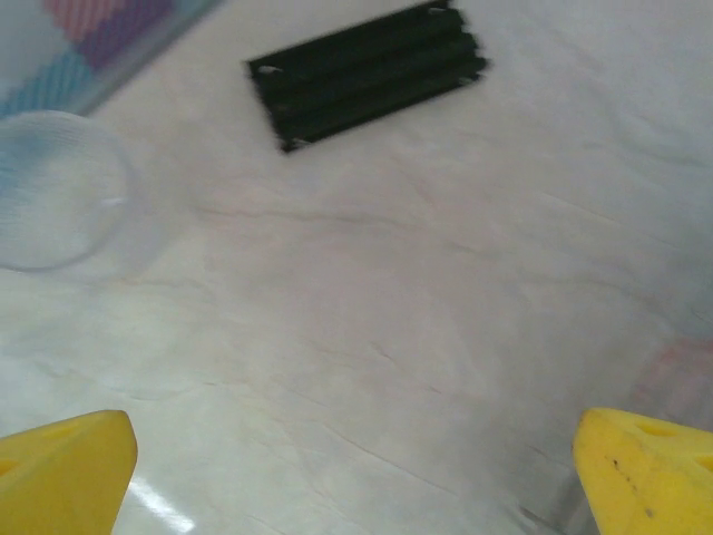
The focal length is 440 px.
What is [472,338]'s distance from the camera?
26.8 cm

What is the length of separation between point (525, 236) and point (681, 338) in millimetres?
120

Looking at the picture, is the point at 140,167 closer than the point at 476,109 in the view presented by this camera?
Yes

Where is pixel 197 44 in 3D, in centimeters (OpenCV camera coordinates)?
(-10.2, -15.1, 29.1)

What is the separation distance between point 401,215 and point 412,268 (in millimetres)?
35

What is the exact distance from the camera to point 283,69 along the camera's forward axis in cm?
27.0

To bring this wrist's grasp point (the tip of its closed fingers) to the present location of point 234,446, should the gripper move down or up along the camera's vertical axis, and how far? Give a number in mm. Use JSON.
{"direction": "down", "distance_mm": 64}

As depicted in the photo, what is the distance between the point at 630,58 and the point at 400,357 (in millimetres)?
281

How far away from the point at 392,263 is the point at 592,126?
7.01 inches

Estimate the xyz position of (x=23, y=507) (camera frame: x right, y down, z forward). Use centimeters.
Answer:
(-4.8, 3.5, 6.3)

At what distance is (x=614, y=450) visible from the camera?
8.1 centimetres

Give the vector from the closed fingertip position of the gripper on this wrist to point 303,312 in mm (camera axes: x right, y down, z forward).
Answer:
(-29, -9, 169)

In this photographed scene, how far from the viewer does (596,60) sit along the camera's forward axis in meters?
0.319

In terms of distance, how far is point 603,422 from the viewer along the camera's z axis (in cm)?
8.4

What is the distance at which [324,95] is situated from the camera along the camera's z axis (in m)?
0.270

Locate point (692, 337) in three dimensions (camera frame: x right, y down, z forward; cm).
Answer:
(22.3, 4.4, 28.2)

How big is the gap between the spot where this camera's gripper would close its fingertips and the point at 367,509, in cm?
18.0

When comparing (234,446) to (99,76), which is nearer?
(234,446)

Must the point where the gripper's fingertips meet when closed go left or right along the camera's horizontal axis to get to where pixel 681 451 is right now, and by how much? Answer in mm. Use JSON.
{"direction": "right", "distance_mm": 53}

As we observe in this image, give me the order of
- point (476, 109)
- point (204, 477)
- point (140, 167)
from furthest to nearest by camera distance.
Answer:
1. point (476, 109)
2. point (140, 167)
3. point (204, 477)

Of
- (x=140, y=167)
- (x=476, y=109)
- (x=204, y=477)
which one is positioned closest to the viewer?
(x=204, y=477)

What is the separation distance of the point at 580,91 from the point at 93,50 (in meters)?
0.352

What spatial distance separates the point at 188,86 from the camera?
0.932ft

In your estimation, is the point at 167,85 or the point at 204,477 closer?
the point at 204,477

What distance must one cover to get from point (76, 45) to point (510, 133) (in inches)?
12.00

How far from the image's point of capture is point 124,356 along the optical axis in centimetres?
24.7

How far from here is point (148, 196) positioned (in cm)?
26.7
